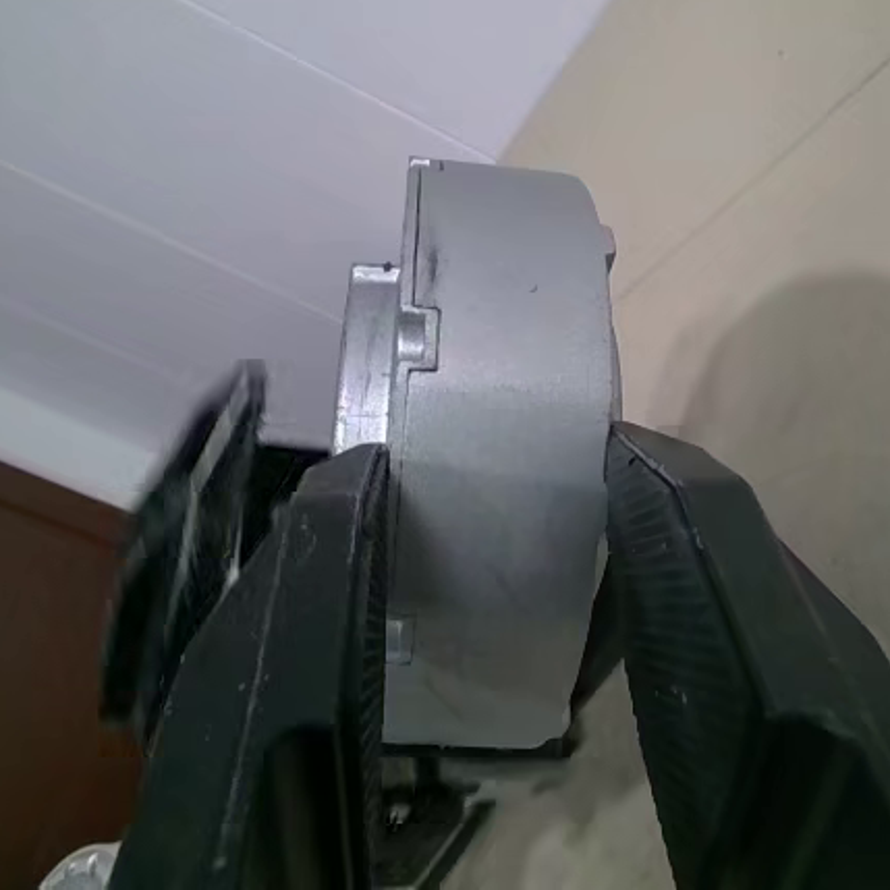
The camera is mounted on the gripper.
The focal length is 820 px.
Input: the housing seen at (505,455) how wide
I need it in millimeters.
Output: Somewhere near 25 mm.
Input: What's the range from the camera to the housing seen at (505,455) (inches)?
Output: It's roughly 3.7 in from the lens.
